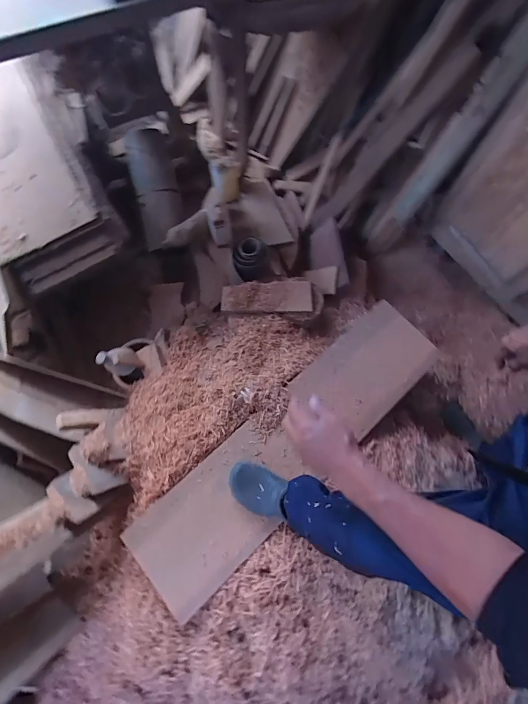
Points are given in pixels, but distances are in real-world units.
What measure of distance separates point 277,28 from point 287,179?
2.049ft

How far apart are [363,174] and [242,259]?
60.2 centimetres

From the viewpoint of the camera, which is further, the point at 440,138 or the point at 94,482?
the point at 440,138

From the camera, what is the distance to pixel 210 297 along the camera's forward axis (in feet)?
4.79

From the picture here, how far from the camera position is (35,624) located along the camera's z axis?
0.89m

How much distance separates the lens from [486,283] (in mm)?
1340

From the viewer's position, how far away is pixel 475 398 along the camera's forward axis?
4.190 ft

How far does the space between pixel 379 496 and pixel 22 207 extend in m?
1.32

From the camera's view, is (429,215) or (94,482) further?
(429,215)

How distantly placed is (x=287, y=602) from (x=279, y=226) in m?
1.29

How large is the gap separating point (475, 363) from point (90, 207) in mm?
1507

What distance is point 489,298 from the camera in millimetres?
1432

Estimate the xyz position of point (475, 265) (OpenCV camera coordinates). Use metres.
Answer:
(0.835, -0.353, 1.315)

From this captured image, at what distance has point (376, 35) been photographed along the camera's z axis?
3.638 ft

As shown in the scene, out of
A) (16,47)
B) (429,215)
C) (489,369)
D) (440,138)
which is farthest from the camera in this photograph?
(429,215)

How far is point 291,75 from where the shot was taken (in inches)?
54.88

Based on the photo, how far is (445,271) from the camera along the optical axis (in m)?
1.48

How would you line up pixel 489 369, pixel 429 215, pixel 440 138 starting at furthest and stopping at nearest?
1. pixel 429 215
2. pixel 489 369
3. pixel 440 138

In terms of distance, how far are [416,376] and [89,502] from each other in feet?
3.27

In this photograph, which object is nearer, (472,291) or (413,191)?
(413,191)

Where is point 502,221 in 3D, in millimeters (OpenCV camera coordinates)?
(819, -458, 1122)

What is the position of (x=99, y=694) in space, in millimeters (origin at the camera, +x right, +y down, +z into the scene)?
(-452, 920, 1059)

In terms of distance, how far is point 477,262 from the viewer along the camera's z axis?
129.7cm
